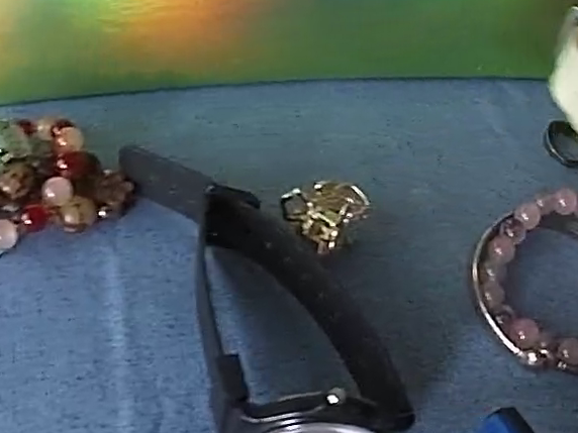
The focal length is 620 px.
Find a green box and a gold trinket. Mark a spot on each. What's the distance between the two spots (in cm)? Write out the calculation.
Green box: pixel (257, 7), depth ~ 19.1 cm
Gold trinket: pixel (323, 213), depth ~ 16.6 cm
Offset across the image ~ 7.0 cm
Depth offset = 19.1 - 16.6 = 2.5 cm
Straight-line distance = sqrt(offset across the image**2 + depth offset**2) = sqrt(7.0**2 + 2.5**2) = 7.4 cm
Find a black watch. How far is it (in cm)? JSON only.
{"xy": [294, 347], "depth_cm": 15.7}
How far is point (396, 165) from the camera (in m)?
0.199
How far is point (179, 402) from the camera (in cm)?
14.7
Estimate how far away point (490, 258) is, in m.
0.168
